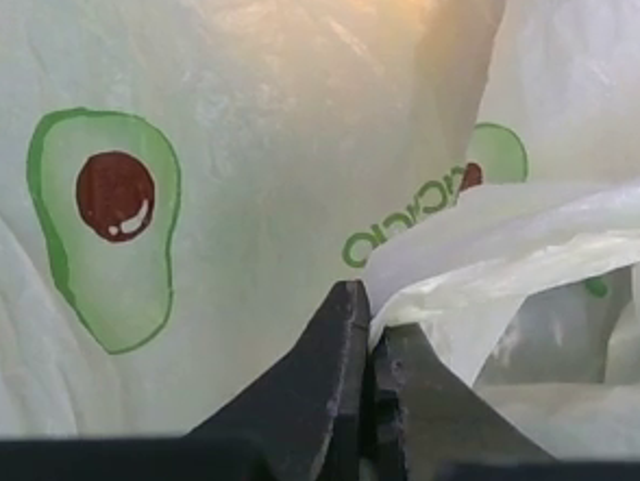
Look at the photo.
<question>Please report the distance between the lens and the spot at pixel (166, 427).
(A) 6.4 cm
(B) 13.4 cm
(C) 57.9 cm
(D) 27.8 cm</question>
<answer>(D) 27.8 cm</answer>
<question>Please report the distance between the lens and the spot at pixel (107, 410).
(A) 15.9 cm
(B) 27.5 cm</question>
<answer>(B) 27.5 cm</answer>
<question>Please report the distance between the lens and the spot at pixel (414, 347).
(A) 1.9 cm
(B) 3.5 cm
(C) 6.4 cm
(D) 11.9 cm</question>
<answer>(D) 11.9 cm</answer>
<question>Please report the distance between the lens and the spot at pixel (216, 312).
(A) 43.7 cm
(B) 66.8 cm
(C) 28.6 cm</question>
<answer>(C) 28.6 cm</answer>
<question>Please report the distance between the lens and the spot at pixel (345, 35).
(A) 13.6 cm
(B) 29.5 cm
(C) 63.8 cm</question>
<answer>(B) 29.5 cm</answer>
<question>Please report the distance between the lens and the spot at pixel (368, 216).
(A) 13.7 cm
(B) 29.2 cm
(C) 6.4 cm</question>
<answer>(B) 29.2 cm</answer>
